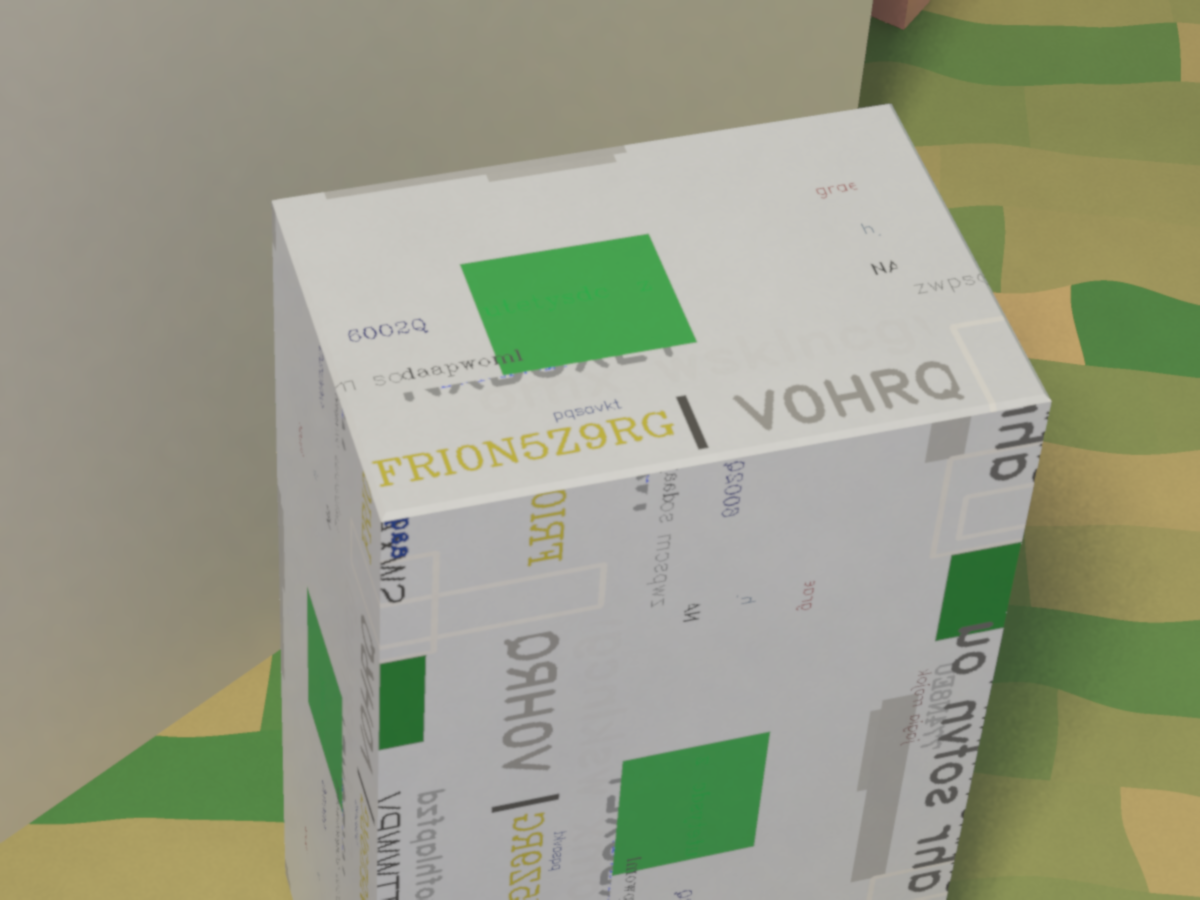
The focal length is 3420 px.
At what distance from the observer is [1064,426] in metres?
0.68

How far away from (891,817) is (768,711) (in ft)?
0.13

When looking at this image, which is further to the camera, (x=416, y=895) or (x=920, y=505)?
(x=416, y=895)

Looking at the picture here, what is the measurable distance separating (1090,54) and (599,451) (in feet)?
1.12

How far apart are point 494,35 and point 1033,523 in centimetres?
15.9

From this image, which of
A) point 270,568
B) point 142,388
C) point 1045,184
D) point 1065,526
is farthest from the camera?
point 1045,184

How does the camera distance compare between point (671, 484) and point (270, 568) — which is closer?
point (671, 484)

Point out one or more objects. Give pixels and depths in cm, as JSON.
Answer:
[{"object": "box", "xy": [643, 522], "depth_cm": 45.2}]

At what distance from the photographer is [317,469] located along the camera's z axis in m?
0.48

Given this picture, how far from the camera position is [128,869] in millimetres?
590

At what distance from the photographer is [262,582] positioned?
0.61 metres

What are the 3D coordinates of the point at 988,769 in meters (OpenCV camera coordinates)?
(0.070, 0.058, 0.615)

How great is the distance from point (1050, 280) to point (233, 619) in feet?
0.65

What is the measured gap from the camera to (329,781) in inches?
20.48

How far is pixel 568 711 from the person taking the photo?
47.6cm

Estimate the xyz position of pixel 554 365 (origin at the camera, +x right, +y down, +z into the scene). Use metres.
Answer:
(-0.006, -0.011, 0.457)

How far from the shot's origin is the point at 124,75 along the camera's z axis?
1.648 feet

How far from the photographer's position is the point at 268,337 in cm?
56.7
